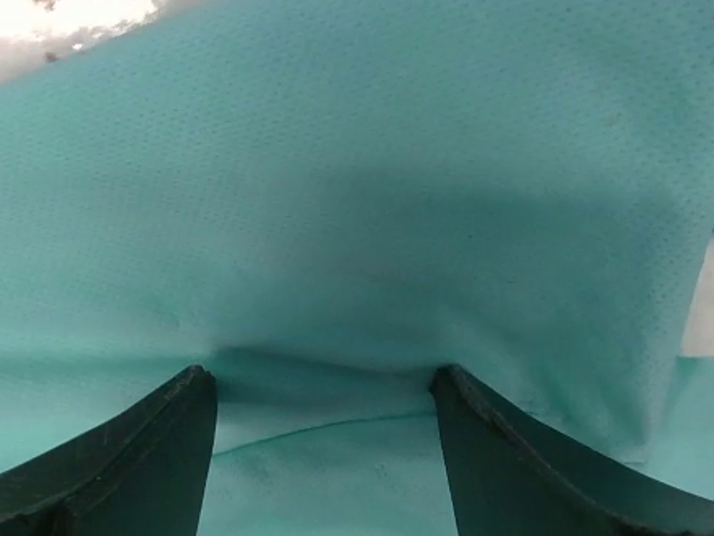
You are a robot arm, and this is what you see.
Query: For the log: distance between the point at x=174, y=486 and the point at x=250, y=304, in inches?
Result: Roughly 1.9 inches.
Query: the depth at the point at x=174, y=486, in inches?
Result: Roughly 4.3 inches.
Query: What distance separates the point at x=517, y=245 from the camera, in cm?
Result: Roughly 13.7 centimeters.
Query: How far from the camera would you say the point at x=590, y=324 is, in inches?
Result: Roughly 5.7 inches.
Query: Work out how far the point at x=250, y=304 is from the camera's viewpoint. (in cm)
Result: Roughly 14.5 centimeters.
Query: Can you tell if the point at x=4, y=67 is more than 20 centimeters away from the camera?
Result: Nope.
